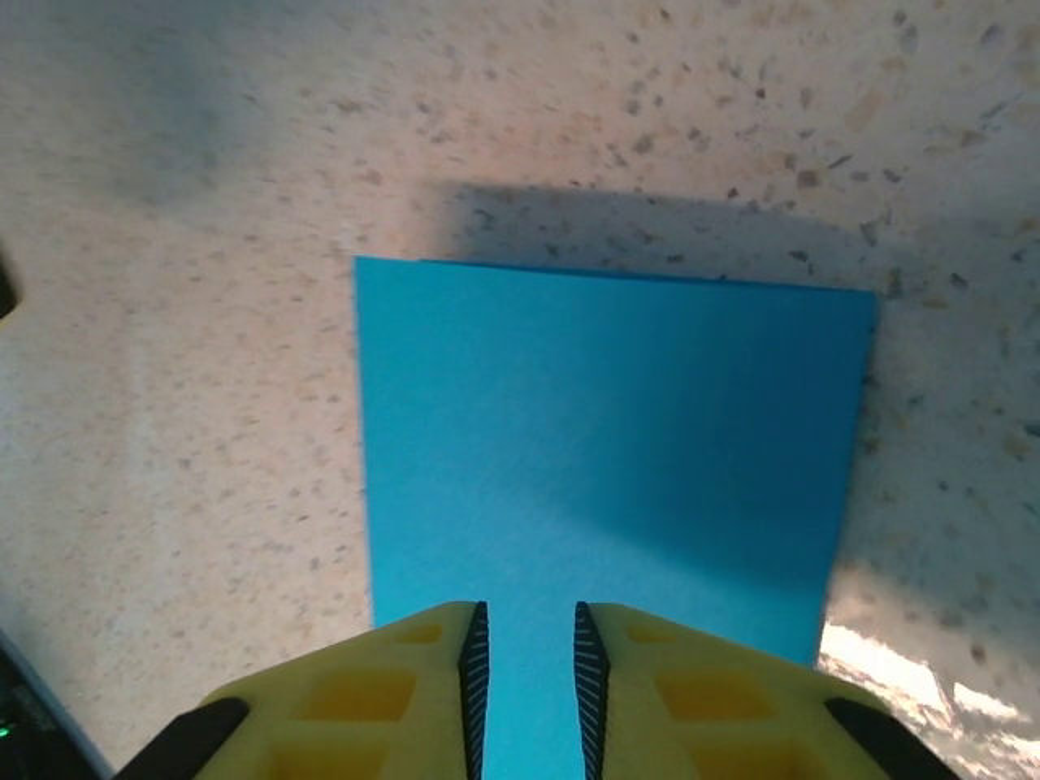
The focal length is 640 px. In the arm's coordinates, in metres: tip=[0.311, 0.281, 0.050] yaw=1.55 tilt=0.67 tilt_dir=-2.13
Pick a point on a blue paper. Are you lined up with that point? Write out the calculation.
Blue paper: pixel (634, 442)
Going straight down, the gripper lands at: (622, 564)
Error right in the picture ≈ 0.004 m
Error up in the picture ≈ 0.024 m
Picture right, in the arm's axes = (cos(yaw), sin(yaw)) = (cos(1.55), sin(1.55)) = (0.021, 1.000)
Picture up, in the arm's axes = (-sin(yaw), cos(yaw)) = (-1.000, 0.021)
Move = error right * picture right + error up * picture up = 0.004 * (0.021, 1.000) + 0.024 * (-1.000, 0.021) = (-0.024, 0.005) m
New position = tip + move = (0.311, 0.281) + (-0.024, 0.005) = (0.287, 0.286) m
Distance to move = sqrt((-0.024)^2 + 0.005^2) = 0.025 m
Lined up (within 0.02 m)? 0.025 >= 0.02, so no
